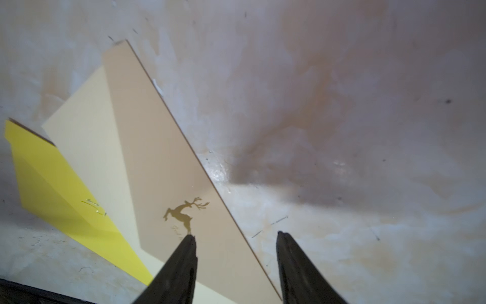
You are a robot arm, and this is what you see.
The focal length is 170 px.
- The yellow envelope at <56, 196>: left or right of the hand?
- left
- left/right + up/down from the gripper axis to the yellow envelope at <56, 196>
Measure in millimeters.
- left 193 mm, down 38 mm
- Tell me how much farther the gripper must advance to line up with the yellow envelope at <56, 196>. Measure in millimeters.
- 75 mm
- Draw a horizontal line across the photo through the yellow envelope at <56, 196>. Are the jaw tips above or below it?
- below
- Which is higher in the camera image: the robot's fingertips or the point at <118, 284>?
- the robot's fingertips
